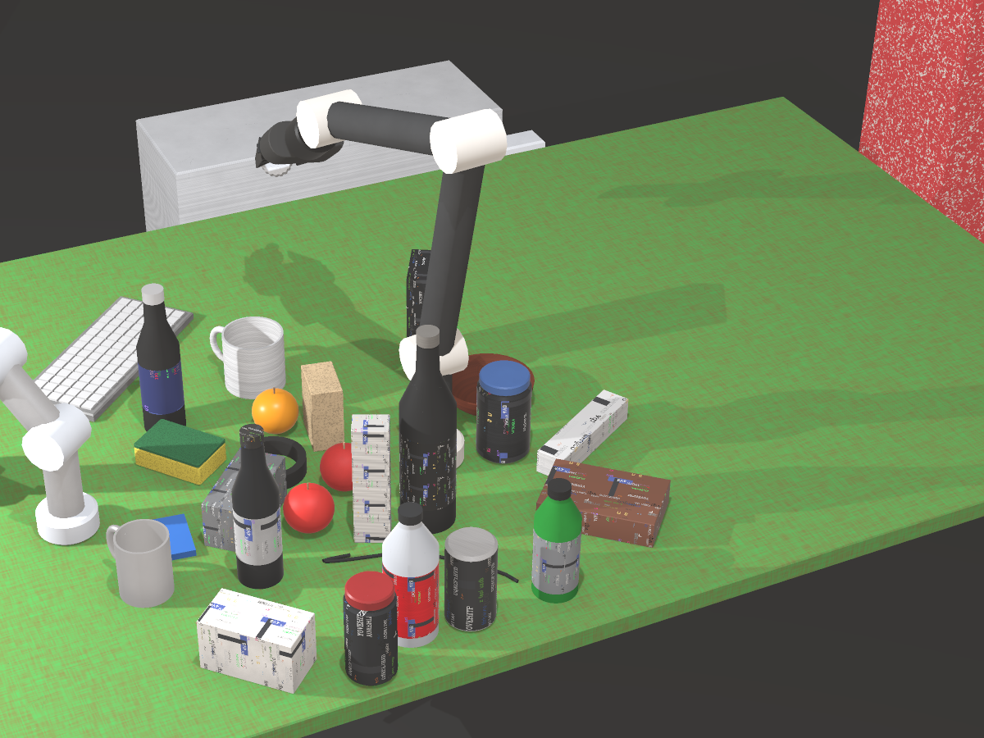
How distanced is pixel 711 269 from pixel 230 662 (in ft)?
3.92

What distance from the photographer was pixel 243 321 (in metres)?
2.85

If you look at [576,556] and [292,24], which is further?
[292,24]

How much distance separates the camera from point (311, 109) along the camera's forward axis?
2.56 meters

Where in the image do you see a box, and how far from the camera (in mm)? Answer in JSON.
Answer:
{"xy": [584, 431], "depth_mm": 2712}

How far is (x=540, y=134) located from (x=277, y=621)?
3230mm

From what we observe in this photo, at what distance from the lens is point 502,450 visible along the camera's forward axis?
8.817 ft

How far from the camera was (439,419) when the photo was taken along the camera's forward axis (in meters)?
2.47

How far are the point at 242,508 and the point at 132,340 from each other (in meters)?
0.61

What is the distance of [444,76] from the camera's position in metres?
4.19

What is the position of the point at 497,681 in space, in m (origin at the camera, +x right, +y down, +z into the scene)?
(0.010, 0.577, 3.539)

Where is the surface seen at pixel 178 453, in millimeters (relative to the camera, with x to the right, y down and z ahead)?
(-434, 118, 2652)

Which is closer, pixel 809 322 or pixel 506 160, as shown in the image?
pixel 809 322

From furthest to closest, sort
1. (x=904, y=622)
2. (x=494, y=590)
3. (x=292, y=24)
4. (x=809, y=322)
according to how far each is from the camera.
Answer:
1. (x=292, y=24)
2. (x=904, y=622)
3. (x=809, y=322)
4. (x=494, y=590)

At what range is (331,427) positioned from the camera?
2.71m

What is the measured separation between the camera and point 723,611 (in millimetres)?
3712

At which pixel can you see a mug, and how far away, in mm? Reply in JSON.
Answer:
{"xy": [142, 562], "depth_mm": 2399}

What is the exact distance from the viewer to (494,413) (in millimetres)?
2655

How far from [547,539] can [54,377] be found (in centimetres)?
85.9
